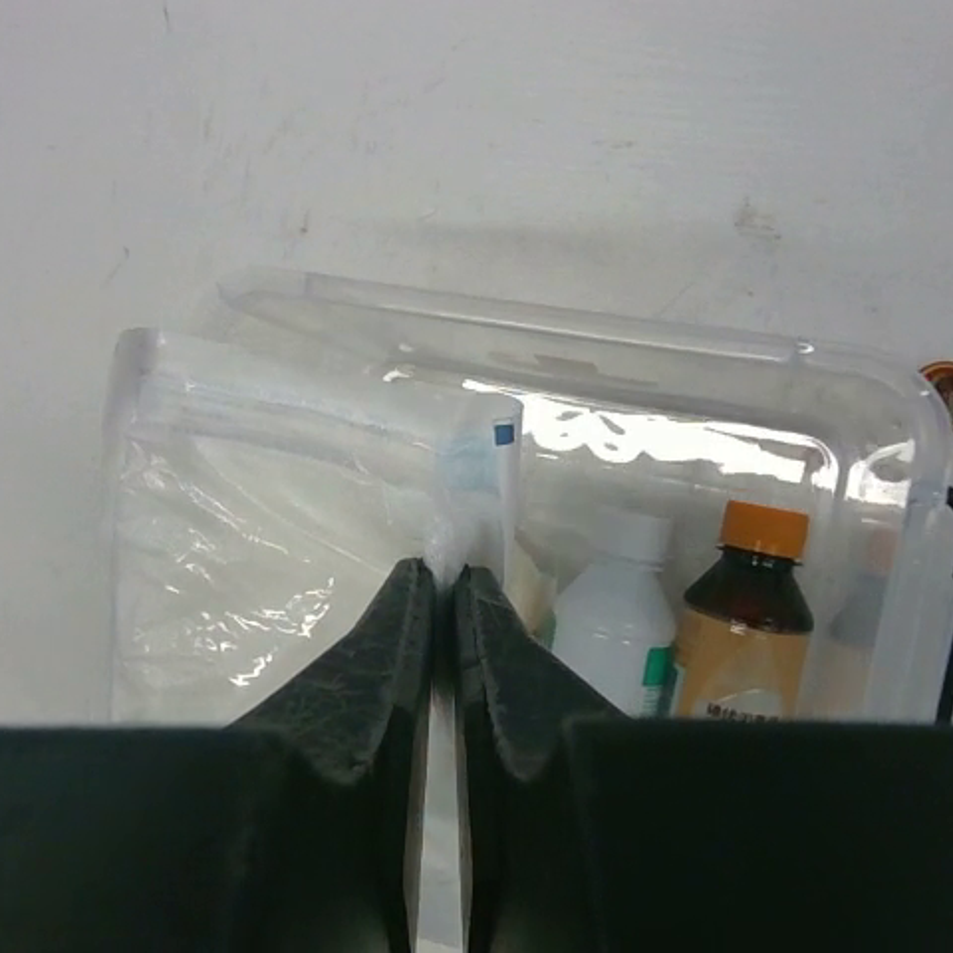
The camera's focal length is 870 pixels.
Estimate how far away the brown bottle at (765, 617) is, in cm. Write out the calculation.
True span ≈ 4.1 cm
Endpoints: (685, 604), (811, 625)
Span in the image = √((811 − 685)² + (625 − 604)²) = 128 px
Depth = focal length × true span / span in the image = 870 × 4.1 / 128 = 27.9 cm
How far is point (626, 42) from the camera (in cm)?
34.8
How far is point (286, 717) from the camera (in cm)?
8.1
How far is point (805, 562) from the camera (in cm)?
32.4
